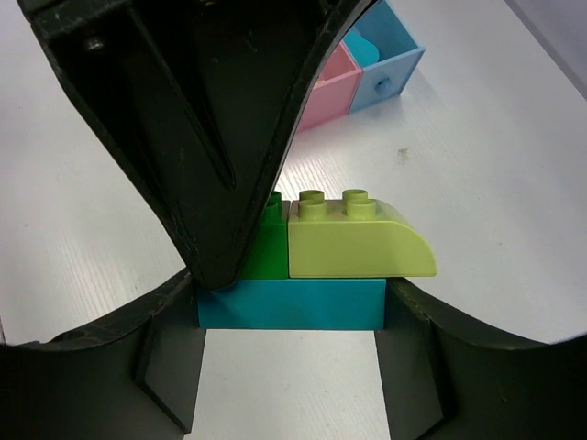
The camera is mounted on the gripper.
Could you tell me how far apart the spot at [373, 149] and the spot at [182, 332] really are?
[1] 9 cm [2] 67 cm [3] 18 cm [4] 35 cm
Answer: 4
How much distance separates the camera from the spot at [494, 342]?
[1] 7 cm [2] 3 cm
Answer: 1
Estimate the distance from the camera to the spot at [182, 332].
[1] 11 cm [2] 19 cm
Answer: 1
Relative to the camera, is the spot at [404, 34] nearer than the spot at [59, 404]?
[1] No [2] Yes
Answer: 1
